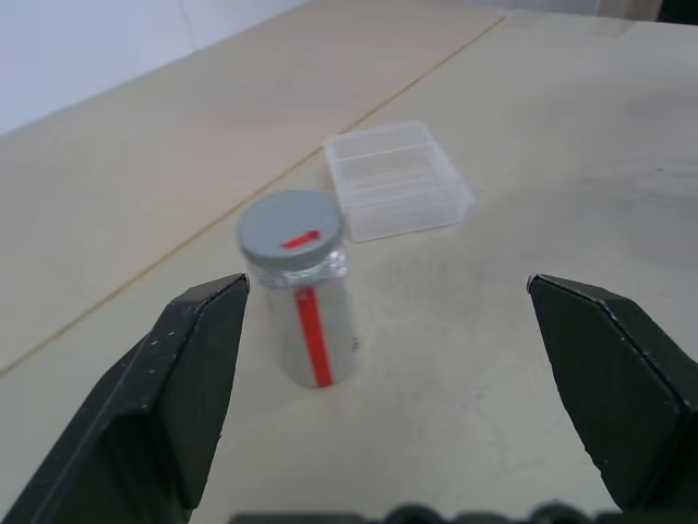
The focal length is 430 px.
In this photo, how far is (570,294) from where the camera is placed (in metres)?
0.084

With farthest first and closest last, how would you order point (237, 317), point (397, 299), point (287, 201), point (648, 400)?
1. point (397, 299)
2. point (287, 201)
3. point (237, 317)
4. point (648, 400)

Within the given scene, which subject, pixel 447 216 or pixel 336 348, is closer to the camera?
pixel 336 348

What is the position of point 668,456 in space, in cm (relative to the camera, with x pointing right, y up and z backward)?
(4.6, -2.8, -6.2)

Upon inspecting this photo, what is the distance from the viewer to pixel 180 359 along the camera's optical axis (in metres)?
0.064

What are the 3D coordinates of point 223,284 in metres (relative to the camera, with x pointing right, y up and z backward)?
(-0.027, -0.004, -0.090)

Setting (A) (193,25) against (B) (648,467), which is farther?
(A) (193,25)

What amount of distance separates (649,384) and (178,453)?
71 mm

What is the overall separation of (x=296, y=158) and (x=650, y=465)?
1.332ft

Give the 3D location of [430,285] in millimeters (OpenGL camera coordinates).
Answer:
(56, -16, -305)

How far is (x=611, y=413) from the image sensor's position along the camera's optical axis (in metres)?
0.072

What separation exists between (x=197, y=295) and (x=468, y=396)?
0.656 ft

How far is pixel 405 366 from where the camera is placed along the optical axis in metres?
0.262

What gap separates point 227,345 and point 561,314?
0.069m

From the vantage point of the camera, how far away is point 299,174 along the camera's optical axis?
41.5cm

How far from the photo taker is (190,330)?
0.070 metres

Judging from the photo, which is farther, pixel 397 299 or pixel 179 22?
pixel 179 22

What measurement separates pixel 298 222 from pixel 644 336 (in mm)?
154

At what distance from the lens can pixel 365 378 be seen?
0.259 m

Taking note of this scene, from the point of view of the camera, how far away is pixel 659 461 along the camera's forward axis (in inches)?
2.46

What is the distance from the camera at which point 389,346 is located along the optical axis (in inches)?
10.72

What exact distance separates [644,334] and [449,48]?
24.92 inches

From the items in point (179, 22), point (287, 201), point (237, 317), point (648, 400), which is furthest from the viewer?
point (179, 22)
